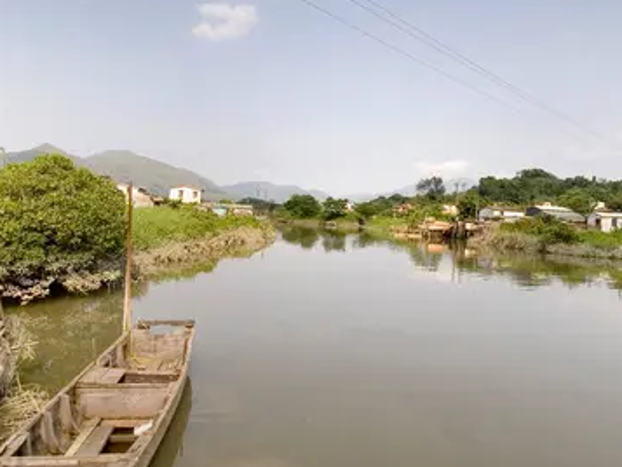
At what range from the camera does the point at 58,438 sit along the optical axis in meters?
8.41

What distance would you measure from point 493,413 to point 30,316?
14.2m

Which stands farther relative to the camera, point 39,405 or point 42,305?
point 42,305

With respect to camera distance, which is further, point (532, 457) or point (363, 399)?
point (363, 399)

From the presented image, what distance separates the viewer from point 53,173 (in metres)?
20.1

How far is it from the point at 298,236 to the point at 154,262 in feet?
113

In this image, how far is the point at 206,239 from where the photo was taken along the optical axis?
37718mm

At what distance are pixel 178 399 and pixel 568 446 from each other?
7036 mm

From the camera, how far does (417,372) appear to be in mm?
14073

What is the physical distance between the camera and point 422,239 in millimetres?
61210

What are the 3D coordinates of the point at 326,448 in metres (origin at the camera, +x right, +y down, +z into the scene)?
(0.29, 3.72, 9.76)

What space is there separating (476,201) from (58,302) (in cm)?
6023

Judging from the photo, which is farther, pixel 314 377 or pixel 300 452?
pixel 314 377

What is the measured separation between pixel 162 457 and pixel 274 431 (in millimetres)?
2036

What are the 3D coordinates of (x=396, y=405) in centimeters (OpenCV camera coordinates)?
(183, 364, 1186)

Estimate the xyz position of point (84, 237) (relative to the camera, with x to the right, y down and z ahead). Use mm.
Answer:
(-8102, 137, 20404)

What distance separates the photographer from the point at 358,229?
77.7 m

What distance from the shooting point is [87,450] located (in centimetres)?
838

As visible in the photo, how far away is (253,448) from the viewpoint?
9.70m

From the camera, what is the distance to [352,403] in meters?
11.9

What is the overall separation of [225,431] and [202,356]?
4.64 m

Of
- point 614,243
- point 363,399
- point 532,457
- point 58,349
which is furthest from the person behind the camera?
point 614,243

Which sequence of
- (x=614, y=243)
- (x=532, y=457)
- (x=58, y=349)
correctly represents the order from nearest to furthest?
1. (x=532, y=457)
2. (x=58, y=349)
3. (x=614, y=243)
